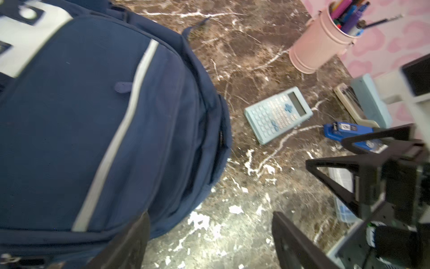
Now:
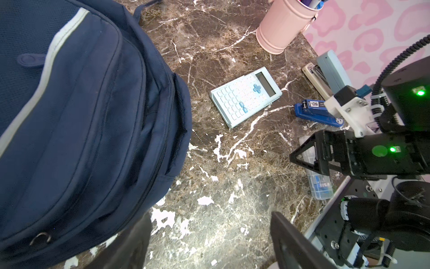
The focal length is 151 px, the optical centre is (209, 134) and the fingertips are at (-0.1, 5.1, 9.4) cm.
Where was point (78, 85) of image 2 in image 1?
[154, 108]
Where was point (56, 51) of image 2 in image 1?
[140, 80]
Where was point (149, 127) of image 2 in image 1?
[199, 143]
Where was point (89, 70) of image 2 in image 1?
[162, 96]
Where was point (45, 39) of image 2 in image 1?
[129, 68]
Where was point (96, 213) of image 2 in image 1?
[167, 213]
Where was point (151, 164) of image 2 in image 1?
[202, 176]
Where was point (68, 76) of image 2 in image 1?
[147, 100]
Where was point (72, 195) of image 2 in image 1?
[154, 197]
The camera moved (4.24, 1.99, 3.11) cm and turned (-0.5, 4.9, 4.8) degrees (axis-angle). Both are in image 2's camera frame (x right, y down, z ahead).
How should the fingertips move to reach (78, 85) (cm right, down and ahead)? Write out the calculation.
Match in image 1: (154, 108)
Lens distortion: small
Without the rotation = (154, 108) rotated by (0.5, -4.9, -4.8) degrees = (137, 111)
Shift in x = 137 - 78 = 59 px
Pixels from centre = 137 - 209 = -72 px
Depth = (focal length · move right - pixels from centre · move ahead) / shift = (151 · 4.24 - (-72) · 3.11) / 59 = (640.24 - (-223.92)) / 59 = 864.16 / 59 = 14.6 cm
Right of the camera ≈ -12.7 cm
Down from the camera ≈ -4.5 cm
Offset = (right, down, depth) - fingertips = (-12.7, -4.5, 14.6) - (-0.1, 5.1, 9.4) = (-12.6, -9.6, 5.2) cm
Would the fingertips close on that exact spot? no
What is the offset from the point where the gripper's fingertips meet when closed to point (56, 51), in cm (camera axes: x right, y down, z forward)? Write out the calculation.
Match in image 1: (140, 80)
Lens distortion: small
Without the rotation = (140, 80) rotated by (0.5, -4.9, -4.8) degrees = (119, 83)
Shift in x = 119 - 56 = 63 px
Pixels from centre = 119 - 209 = -90 px
Depth = (focal length · move right - pixels from centre · move ahead) / shift = (151 · 4.24 - (-90) · 3.11) / 63 = (640.24 - (-279.9)) / 63 = 920.14 / 63 = 14.6 cm
Right of the camera ≈ -14.8 cm
Down from the camera ≈ -7.6 cm
Offset = (right, down, depth) - fingertips = (-14.8, -7.6, 14.6) - (-0.1, 5.1, 9.4) = (-14.7, -12.7, 5.2) cm
Would the fingertips close on that exact spot? no
